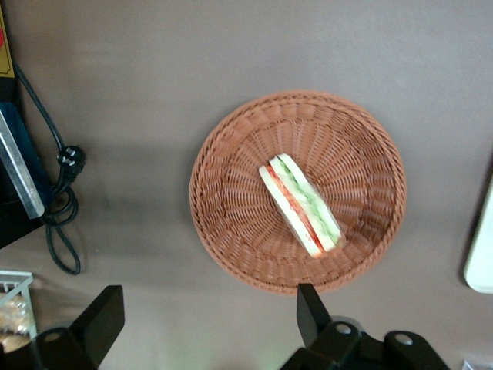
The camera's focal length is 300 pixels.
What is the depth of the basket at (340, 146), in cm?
40.4
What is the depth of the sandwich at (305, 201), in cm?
37.1
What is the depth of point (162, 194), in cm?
48.1
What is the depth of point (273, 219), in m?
0.465
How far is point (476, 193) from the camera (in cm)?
44.7
